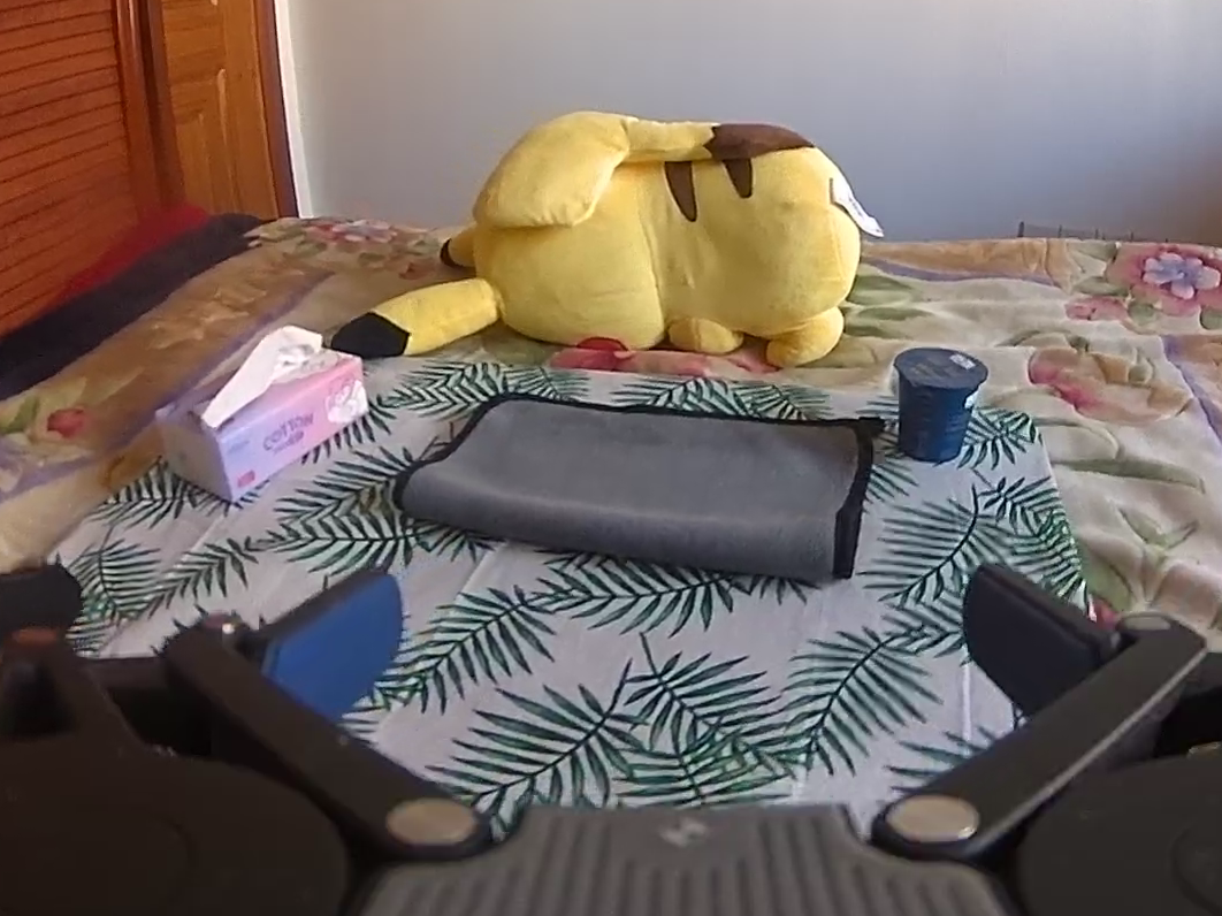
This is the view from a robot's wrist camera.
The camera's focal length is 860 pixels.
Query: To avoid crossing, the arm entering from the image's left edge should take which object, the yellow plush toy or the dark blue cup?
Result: The yellow plush toy.
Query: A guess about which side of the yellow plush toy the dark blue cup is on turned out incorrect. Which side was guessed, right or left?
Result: Left.
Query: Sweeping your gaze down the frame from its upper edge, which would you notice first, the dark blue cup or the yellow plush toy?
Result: The yellow plush toy.
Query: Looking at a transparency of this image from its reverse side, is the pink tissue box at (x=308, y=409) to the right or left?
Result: Right.
